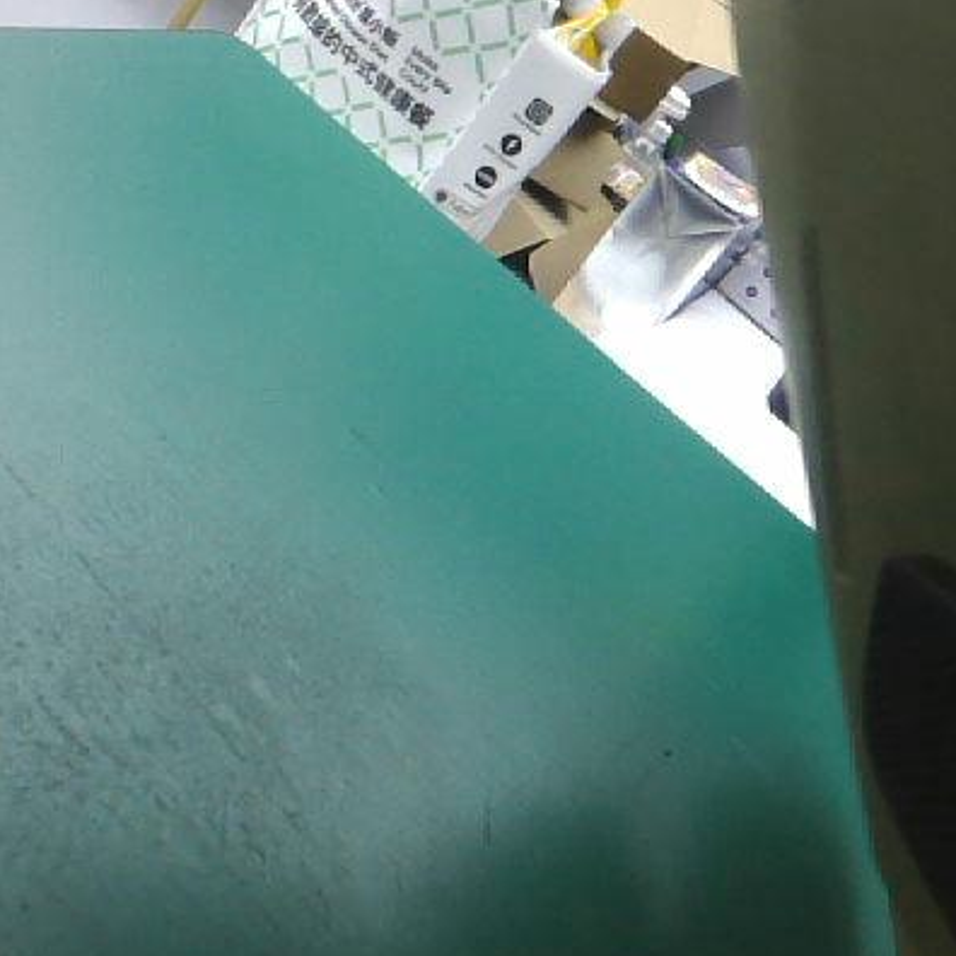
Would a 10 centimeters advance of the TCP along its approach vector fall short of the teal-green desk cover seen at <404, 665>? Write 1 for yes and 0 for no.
1
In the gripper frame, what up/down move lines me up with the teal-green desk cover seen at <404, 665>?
down by 22.7 centimeters
